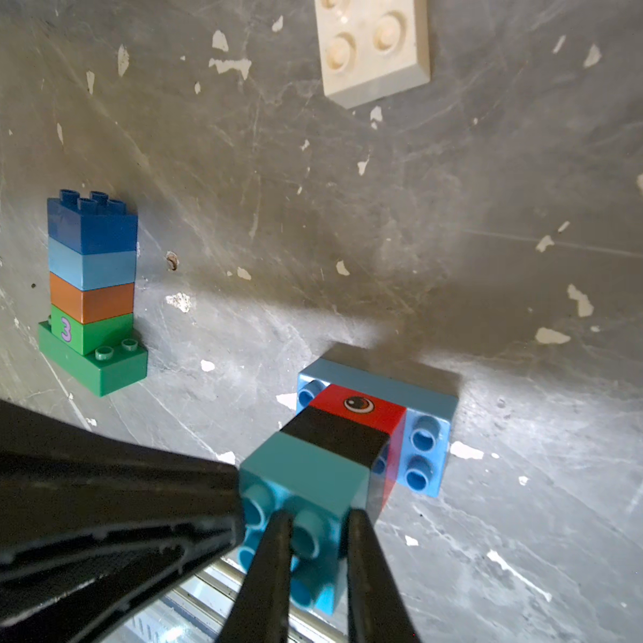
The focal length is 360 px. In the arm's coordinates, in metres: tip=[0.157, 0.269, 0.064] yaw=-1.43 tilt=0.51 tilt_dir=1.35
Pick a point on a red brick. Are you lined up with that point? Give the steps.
Red brick: at (353, 406)
Spot straight below the gripper: (314, 529)
Gap right in the image ~ -0.004 m
Gap up in the image ~ 0.016 m
Image right, in the arm's axes = (cos(yaw), sin(yaw)) = (cos(-1.43), sin(-1.43)) = (0.140, -0.990)
Image up, in the arm's axes = (-sin(yaw), cos(yaw)) = (0.990, 0.140)
Move = gap right * image right + gap up * image up = -0.004 * (0.140, -0.990) + 0.016 * (0.990, 0.140) = (0.015, 0.006) m
Target = tip + move = (0.157, 0.269) + (0.015, 0.006) = (0.172, 0.275) m
Length of the move = sqrt(0.015**2 + 0.006**2) = 0.016 m
Lined up (within 0.02 m)? 0.016 < 0.02, so yes
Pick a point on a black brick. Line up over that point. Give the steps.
Black brick: at (337, 440)
Spot straight below the gripper: (314, 529)
Gap right in the image ~ -0.001 m
Gap up in the image ~ 0.014 m
Image right, in the arm's axes = (cos(yaw), sin(yaw)) = (cos(-1.43), sin(-1.43)) = (0.140, -0.990)
Image up, in the arm's axes = (-sin(yaw), cos(yaw)) = (0.990, 0.140)
Move = gap right * image right + gap up * image up = -0.001 * (0.140, -0.990) + 0.014 * (0.990, 0.140) = (0.014, 0.003) m
Target = tip + move = (0.157, 0.269) + (0.014, 0.003) = (0.171, 0.272) m
Length of the move = sqrt(0.014**2 + 0.003**2) = 0.014 m
Lined up already (within 0.02 m)? 0.014 < 0.02, so yes
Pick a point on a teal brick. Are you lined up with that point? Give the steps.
Teal brick: at (304, 473)
Spot straight below the gripper: (314, 529)
Gap right in the image ~ -0.003 m
Gap up in the image ~ 0.015 m
Image right, in the arm's axes = (cos(yaw), sin(yaw)) = (cos(-1.43), sin(-1.43)) = (0.140, -0.990)
Image up, in the arm's axes = (-sin(yaw), cos(yaw)) = (0.990, 0.140)
Move = gap right * image right + gap up * image up = -0.003 * (0.140, -0.990) + 0.015 * (0.990, 0.140) = (0.014, 0.005) m
Target = tip + move = (0.157, 0.269) + (0.014, 0.005) = (0.171, 0.274) m
Length of the move = sqrt(0.014**2 + 0.005**2) = 0.015 m
Lined up (within 0.02 m)? 0.015 < 0.02, so yes
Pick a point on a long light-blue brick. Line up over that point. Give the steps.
Long light-blue brick: at (426, 440)
Spot straight below the gripper: (314, 529)
Gap right in the image ~ 0.020 m
Gap up in the image ~ 0.003 m
Image right, in the arm's axes = (cos(yaw), sin(yaw)) = (cos(-1.43), sin(-1.43)) = (0.140, -0.990)
Image up, in the arm's axes = (-sin(yaw), cos(yaw)) = (0.990, 0.140)
Move = gap right * image right + gap up * image up = 0.020 * (0.140, -0.990) + 0.003 * (0.990, 0.140) = (0.006, -0.019) m
Target = tip + move = (0.157, 0.269) + (0.006, -0.019) = (0.163, 0.250) m
Length of the move = sqrt(0.006**2 + (-0.019)**2) = 0.01992 m
Lined up already (within 0.02 m)? 0.01992 < 0.02, so yes
